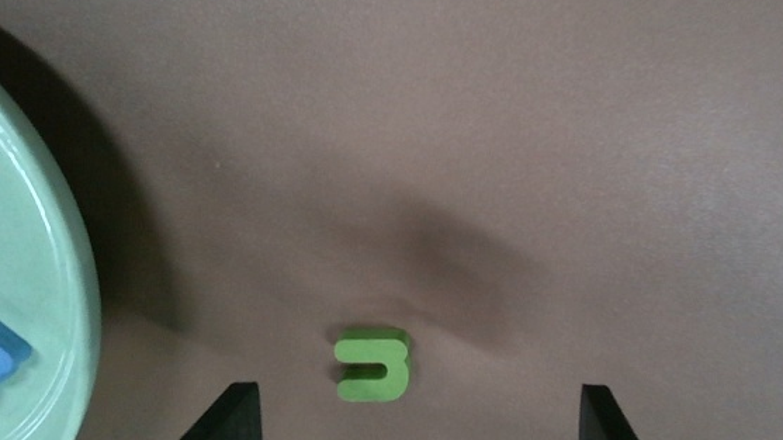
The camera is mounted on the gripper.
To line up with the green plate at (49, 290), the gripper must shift left.
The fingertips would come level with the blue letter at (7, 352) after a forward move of 0.7 cm.
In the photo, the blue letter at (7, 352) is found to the left of the gripper.
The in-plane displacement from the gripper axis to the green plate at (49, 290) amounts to 11.9 cm to the left and 3.6 cm up.
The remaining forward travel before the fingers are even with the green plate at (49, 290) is 1.1 cm.
